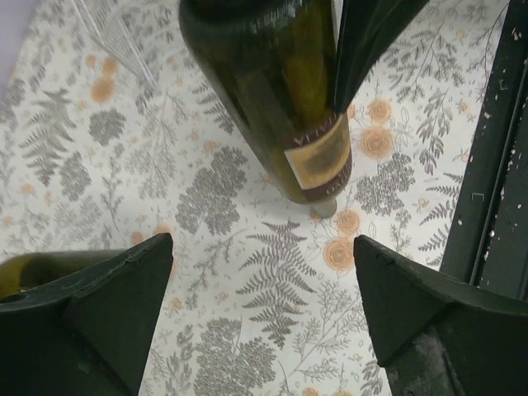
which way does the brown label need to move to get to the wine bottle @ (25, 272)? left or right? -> left
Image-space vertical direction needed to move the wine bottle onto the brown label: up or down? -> up
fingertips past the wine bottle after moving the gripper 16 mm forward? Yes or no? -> no
